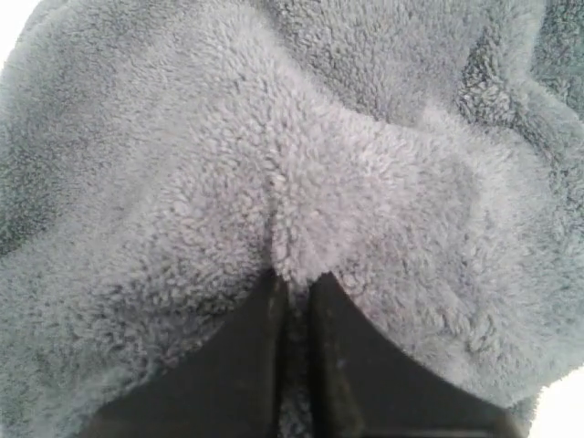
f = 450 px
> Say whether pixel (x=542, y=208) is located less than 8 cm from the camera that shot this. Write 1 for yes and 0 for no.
0
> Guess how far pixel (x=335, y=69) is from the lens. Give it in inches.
5.8 in
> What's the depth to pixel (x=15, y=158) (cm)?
16.2 cm
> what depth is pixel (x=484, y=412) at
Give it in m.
0.055 m
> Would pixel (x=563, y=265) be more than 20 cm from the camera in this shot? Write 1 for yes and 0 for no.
0
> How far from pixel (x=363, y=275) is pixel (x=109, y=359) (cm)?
7.2 cm
